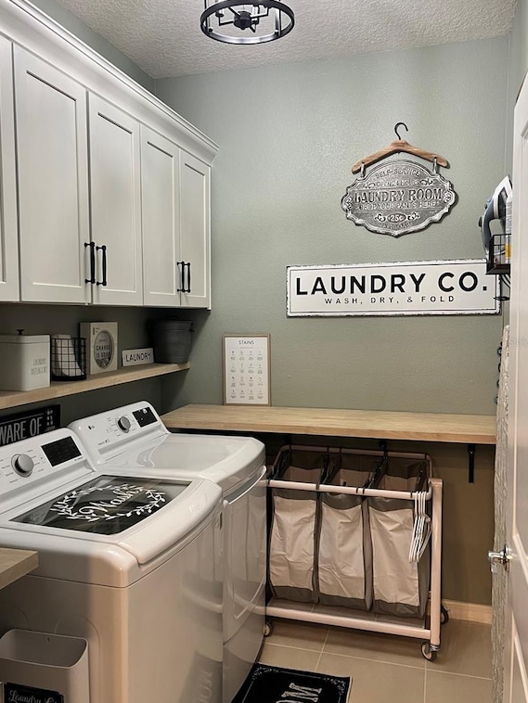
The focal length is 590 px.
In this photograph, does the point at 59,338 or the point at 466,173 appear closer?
the point at 59,338

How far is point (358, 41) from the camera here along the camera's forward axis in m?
2.77

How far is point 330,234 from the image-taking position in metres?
3.01

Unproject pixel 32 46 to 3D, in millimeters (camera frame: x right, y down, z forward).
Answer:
(-705, -927, 1782)

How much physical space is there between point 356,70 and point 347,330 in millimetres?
1285

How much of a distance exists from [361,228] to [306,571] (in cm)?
166

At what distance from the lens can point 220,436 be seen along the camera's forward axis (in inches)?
106

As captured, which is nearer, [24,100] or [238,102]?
[24,100]

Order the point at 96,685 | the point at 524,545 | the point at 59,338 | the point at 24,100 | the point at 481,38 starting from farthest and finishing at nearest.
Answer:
1. the point at 481,38
2. the point at 59,338
3. the point at 24,100
4. the point at 96,685
5. the point at 524,545

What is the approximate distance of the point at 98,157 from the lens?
2160 millimetres

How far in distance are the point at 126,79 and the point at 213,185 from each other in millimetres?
984

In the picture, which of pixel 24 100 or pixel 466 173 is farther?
pixel 466 173

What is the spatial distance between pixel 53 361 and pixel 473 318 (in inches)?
75.3

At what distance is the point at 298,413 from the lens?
2.96 meters

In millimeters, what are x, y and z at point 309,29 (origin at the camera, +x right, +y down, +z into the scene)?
(204, -1449, 2646)

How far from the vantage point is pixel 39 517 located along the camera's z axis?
1.70 meters

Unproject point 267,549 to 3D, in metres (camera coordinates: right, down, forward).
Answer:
(0.02, 0.92, 2.79)

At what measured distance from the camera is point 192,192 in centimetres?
295

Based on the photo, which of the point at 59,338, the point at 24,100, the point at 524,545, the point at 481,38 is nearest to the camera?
the point at 524,545

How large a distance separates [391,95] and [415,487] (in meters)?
1.88

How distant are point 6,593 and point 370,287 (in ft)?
6.84

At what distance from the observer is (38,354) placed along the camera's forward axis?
6.58ft

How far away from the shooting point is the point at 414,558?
2516 mm
